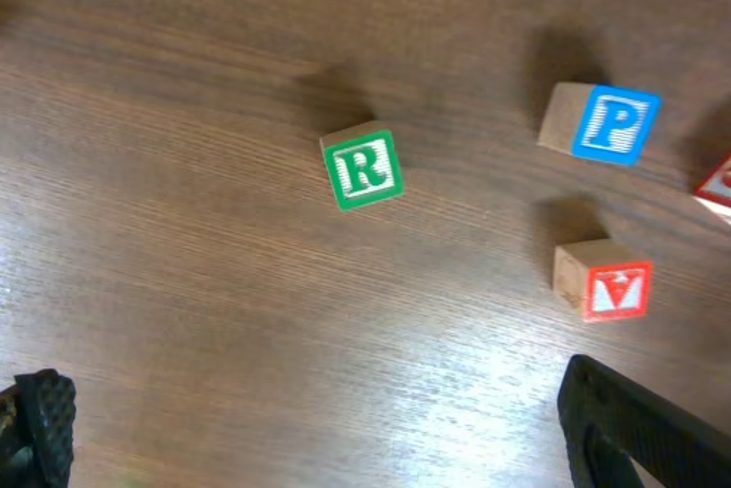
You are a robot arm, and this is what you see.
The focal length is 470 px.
Would the gripper have to move left or right to meet the wooden cube near (605,271)? right
How far ahead of the fingertips is the wooden cube near (605,271), measured along the gripper's pointing direction? In metres, please. ~0.120 m
